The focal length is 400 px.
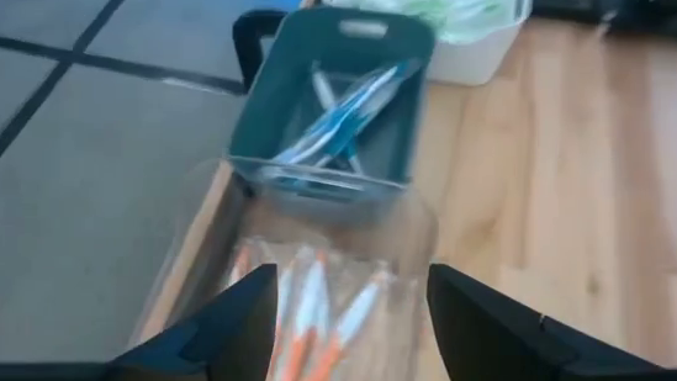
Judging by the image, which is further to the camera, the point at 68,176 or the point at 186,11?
the point at 186,11

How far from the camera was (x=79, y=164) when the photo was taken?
142.2cm

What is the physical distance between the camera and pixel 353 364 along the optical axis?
29.9 cm

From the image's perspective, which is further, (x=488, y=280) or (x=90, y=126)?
(x=90, y=126)

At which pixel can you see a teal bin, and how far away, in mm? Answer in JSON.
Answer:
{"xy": [339, 127], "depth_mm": 362}

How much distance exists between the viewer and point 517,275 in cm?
33.2

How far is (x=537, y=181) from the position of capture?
1.233 feet

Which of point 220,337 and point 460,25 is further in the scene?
point 460,25

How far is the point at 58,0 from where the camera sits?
6.403 ft

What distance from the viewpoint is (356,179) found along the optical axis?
26.2 cm

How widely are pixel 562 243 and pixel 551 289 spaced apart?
4.4 centimetres

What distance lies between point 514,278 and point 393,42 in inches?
9.62

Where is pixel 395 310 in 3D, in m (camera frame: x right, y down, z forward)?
(0.046, 0.097, 0.320)

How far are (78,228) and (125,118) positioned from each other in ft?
1.56

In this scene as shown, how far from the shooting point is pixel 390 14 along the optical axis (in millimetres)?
383

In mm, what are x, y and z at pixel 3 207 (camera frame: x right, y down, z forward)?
(-1170, 60, 1332)

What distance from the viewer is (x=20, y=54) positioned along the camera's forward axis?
174.1 cm

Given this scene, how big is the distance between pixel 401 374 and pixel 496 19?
0.34 metres
